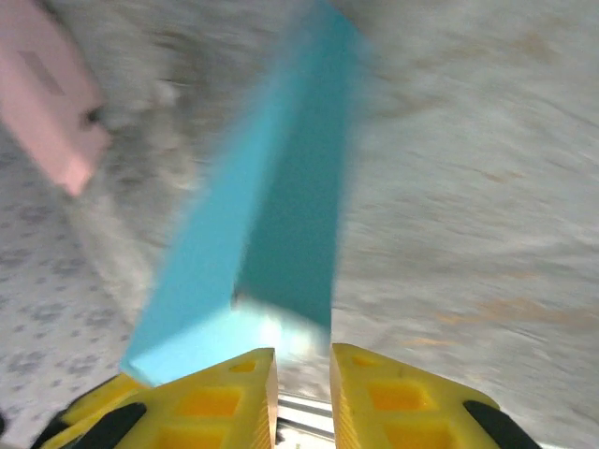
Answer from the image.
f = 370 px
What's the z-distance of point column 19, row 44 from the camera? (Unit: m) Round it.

The depth is 0.42 meters.

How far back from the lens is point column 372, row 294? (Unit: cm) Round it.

Depth: 23 centimeters.

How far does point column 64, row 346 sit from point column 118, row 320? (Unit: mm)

Roughly 97 millimeters.

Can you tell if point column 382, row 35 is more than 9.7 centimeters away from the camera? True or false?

True

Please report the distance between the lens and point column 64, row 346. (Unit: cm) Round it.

Maybe 65 centimeters.

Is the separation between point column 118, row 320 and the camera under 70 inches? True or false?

True

